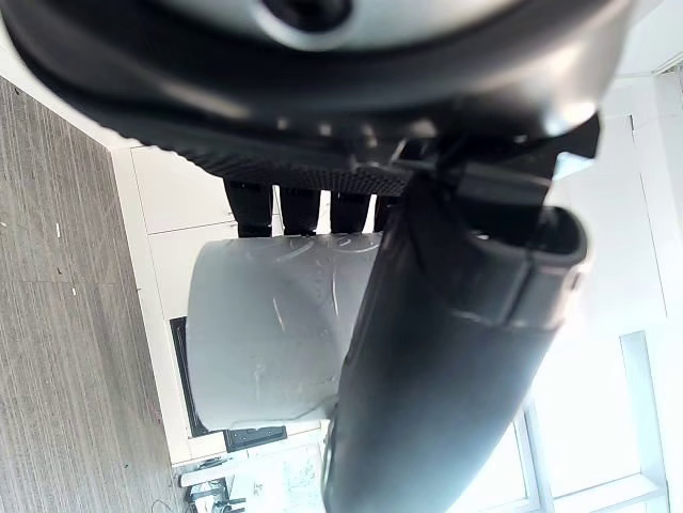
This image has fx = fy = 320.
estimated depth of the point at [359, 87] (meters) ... 0.05
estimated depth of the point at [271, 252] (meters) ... 0.10
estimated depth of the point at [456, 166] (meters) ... 0.05
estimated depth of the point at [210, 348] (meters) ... 0.09
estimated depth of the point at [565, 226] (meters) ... 0.06
